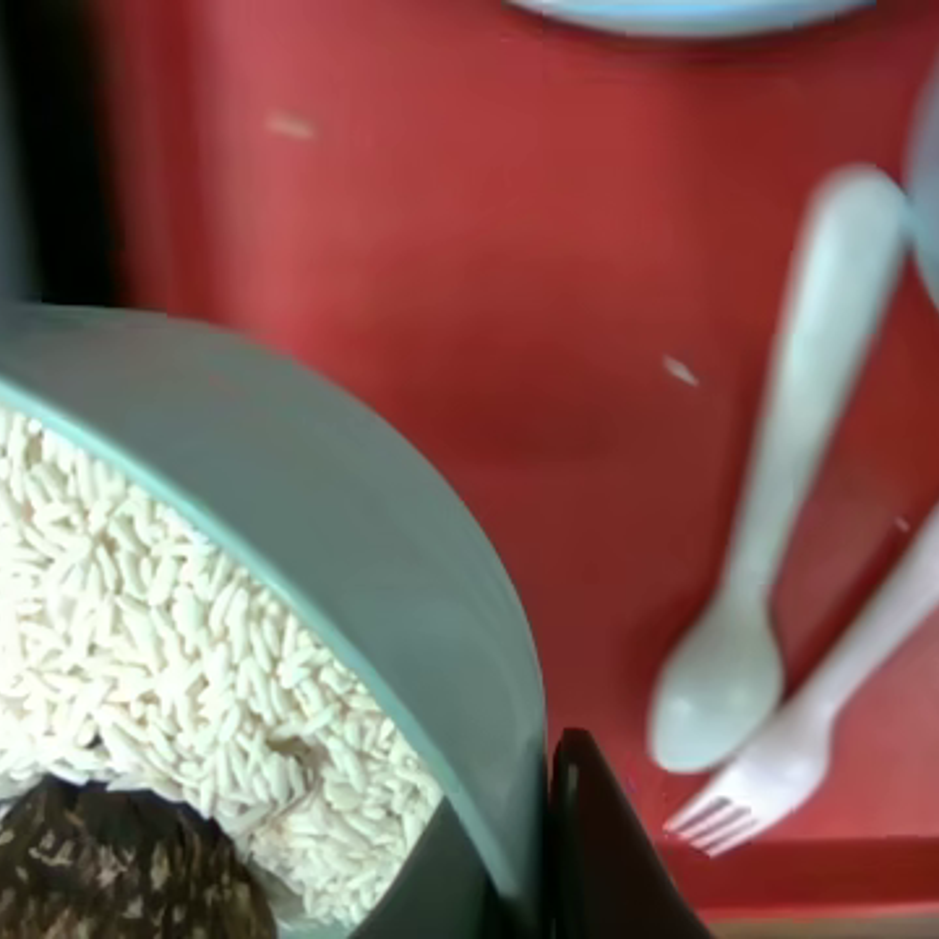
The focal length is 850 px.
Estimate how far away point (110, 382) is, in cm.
7.0
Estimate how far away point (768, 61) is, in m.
0.18
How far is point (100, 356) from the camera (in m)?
0.08
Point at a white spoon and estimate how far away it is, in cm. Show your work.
Pixel: (718, 679)
Edges: (692, 772), (882, 175)
Size in pixels = √((882 - 692)² + (772 - 175)²) = 627 px
Physical size ≈ 15.6 cm
Distance = focal length × physical size / size in pixels = 850 × 15.6 / 627 = 21.1 cm
